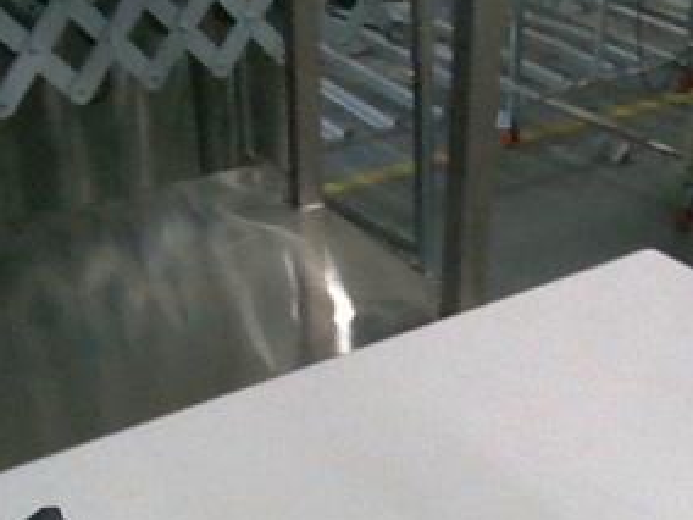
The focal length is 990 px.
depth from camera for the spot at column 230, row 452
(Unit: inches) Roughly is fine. 21 inches
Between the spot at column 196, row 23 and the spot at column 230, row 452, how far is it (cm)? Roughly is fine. 96 centimetres
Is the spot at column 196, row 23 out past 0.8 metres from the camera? yes
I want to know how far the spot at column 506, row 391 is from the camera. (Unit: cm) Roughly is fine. 58 centimetres
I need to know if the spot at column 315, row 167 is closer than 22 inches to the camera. no
